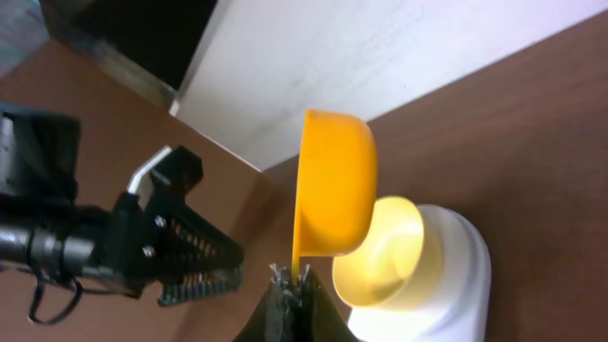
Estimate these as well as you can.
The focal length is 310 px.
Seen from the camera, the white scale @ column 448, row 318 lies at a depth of 27.0 cm.
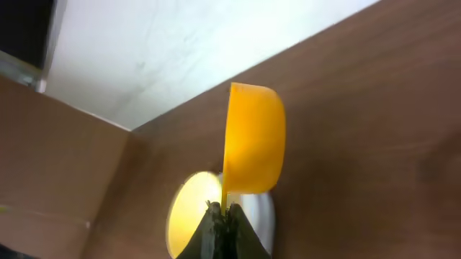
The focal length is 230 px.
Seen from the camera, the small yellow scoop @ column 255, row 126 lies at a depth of 10.0 cm.
